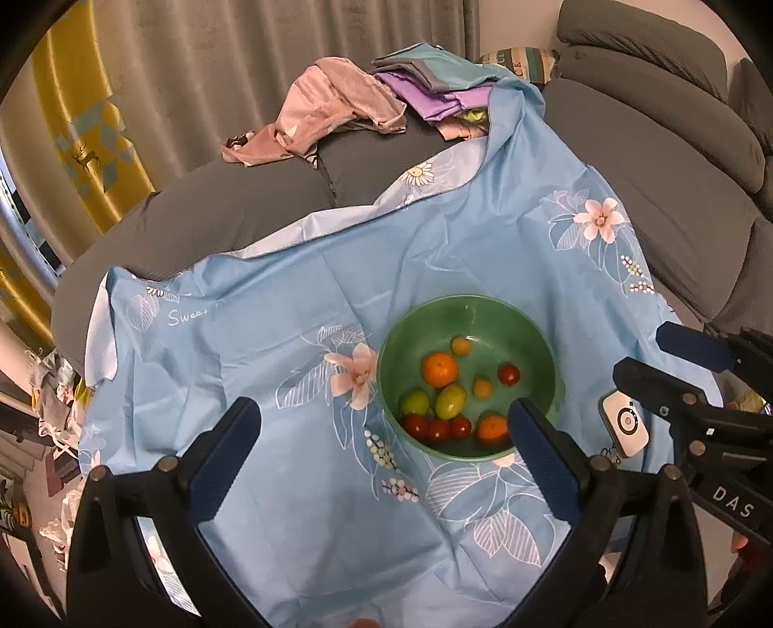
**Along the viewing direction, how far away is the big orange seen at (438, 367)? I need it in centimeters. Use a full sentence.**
Looking through the camera, the big orange seen at (438, 367) is about 35.6 cm away.

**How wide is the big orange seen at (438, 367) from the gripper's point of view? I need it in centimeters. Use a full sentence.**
In reality, the big orange seen at (438, 367) is 4.6 cm wide.

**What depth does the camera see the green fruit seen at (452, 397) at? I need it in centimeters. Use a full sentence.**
The range from the camera to the green fruit seen at (452, 397) is 33.5 cm.

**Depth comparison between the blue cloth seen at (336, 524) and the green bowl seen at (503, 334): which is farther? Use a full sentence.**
Comparing how far the blue cloth seen at (336, 524) and the green bowl seen at (503, 334) are from the camera, the farther is the green bowl.

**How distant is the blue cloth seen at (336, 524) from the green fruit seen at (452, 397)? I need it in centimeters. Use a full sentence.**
The vector from the green fruit seen at (452, 397) to the blue cloth seen at (336, 524) has a length of 21.0 cm.

